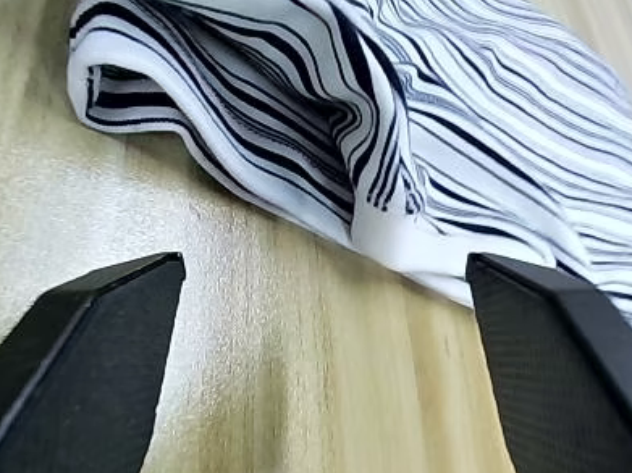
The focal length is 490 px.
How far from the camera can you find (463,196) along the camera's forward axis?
0.184m

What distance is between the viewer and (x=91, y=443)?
6.9 centimetres

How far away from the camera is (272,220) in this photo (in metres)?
0.141

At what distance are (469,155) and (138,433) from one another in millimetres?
156

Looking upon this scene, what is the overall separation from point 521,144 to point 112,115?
0.594 feet

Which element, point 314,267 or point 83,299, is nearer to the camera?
point 83,299

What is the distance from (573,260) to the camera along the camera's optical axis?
0.211 m

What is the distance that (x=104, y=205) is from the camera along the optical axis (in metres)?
0.115

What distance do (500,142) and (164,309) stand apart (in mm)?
165

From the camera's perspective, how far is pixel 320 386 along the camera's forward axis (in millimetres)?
134

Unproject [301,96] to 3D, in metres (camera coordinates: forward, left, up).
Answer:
(0.135, 0.004, 0.039)

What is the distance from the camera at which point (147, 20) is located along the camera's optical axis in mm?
116

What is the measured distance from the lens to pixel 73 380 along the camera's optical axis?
0.064 meters

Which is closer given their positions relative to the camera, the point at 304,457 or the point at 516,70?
the point at 304,457

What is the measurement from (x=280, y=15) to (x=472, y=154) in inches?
4.28

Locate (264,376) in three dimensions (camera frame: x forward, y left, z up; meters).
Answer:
(0.125, 0.013, -0.036)

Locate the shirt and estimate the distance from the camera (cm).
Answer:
(304, 92), 13.3 cm

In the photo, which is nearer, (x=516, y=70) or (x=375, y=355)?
(x=375, y=355)
